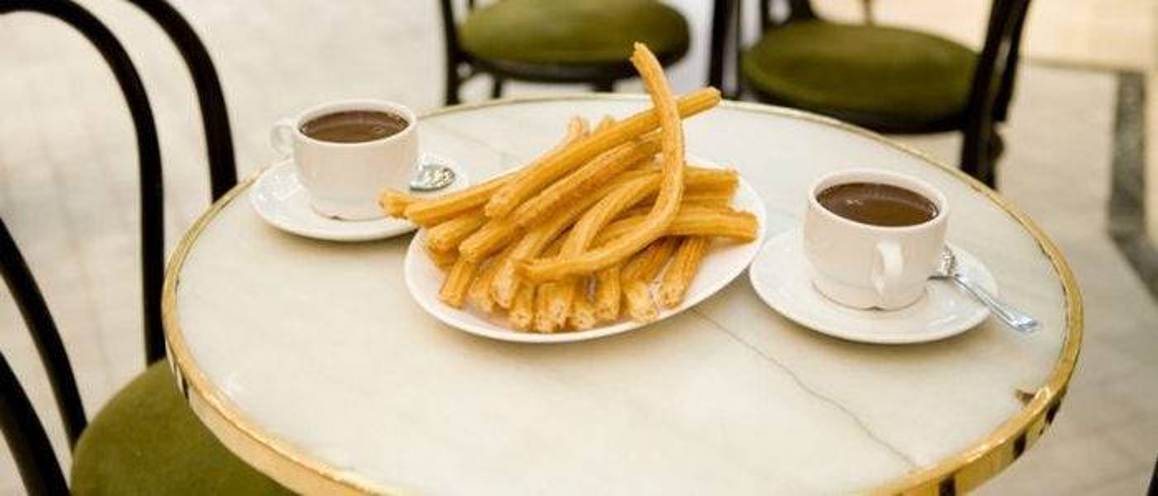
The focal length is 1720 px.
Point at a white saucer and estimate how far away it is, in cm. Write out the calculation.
Pixel: (864, 324)
Endpoints: (751, 278), (986, 314)
Span in pixels = √((986 - 751)² + (314 - 278)²) = 238 px
Actual span ≈ 16.0 cm
Depth = focal length × actual span / span in pixels = 1720 × 16.0 / 238 = 115.6 cm
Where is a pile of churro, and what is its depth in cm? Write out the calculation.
Pixel: (586, 222)
Endpoints: (447, 271), (735, 172)
Span in pixels = √((735 - 447)² + (271 - 172)²) = 305 px
Actual span ≈ 20.8 cm
Depth = focal length × actual span / span in pixels = 1720 × 20.8 / 305 = 117.3 cm
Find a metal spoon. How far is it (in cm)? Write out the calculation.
Pixel: (985, 295)
Endpoints: (942, 263), (1033, 331)
Span in pixels = √((1033 - 942)² + (331 - 263)²) = 114 px
Actual span ≈ 7.6 cm
Depth = focal length × actual span / span in pixels = 1720 × 7.6 / 114 = 114.7 cm
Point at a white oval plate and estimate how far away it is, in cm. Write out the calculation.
Pixel: (497, 329)
Endpoints: (427, 310), (755, 257)
Span in pixels = √((755 - 427)² + (310 - 257)²) = 332 px
Actual span ≈ 22.7 cm
Depth = focal length × actual span / span in pixels = 1720 × 22.7 / 332 = 117.6 cm
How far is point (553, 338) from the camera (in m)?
1.112
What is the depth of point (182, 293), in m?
1.212
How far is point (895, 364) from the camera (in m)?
1.120
